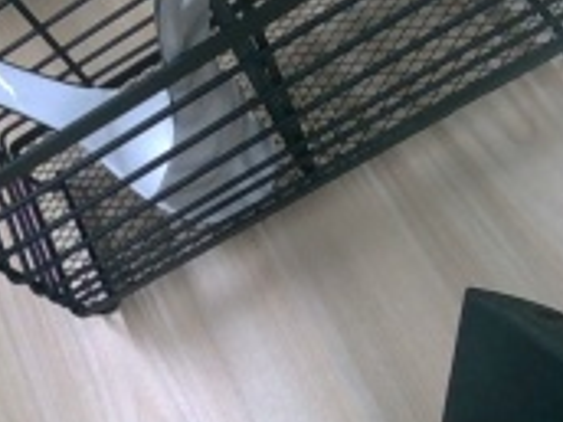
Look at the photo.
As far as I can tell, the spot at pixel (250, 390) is 25.9 centimeters from the camera.
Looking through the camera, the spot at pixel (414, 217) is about 26.9 centimeters away.
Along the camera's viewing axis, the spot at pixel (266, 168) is 24.7 centimeters out.
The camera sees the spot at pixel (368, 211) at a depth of 27.3 centimeters.
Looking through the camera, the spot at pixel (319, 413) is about 25.2 centimeters away.
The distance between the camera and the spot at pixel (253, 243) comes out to 27.8 centimeters.
